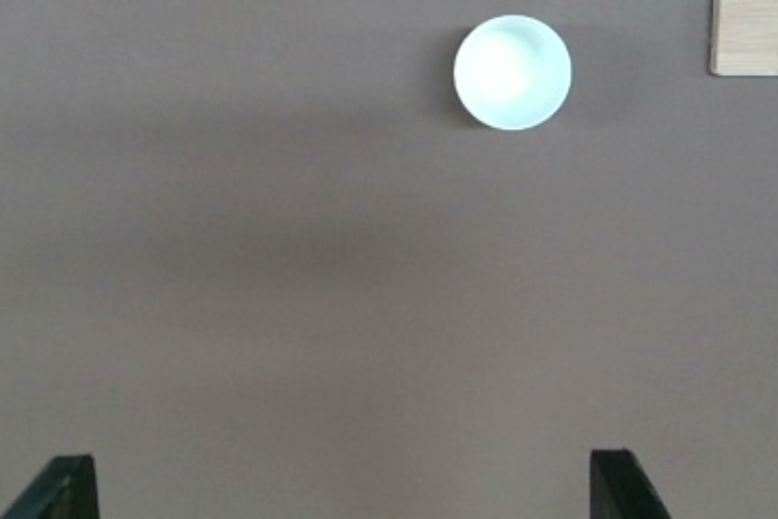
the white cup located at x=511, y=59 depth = 23.5 in
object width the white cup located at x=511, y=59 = 3.1 in
